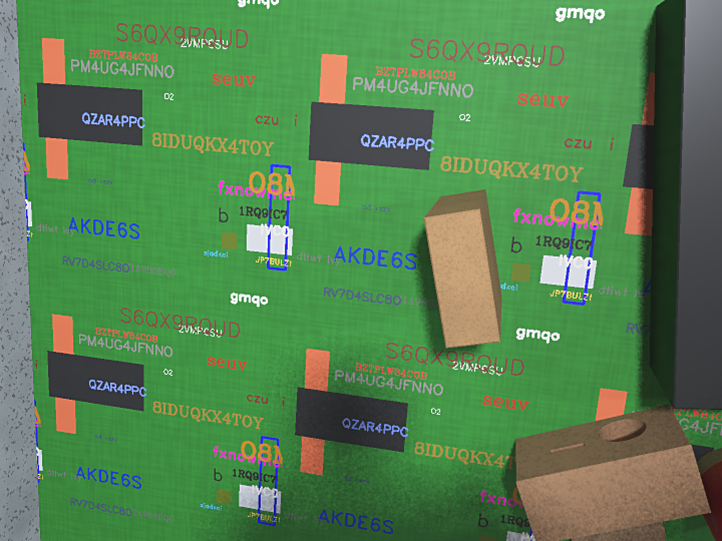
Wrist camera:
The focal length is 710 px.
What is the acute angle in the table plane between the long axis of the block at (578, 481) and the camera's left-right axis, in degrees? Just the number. 19
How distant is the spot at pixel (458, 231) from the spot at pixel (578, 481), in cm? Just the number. 17.1
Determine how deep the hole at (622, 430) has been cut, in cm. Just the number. 1.1
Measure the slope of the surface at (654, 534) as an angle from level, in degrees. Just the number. 0
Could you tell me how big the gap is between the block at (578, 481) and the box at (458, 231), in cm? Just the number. 9.7
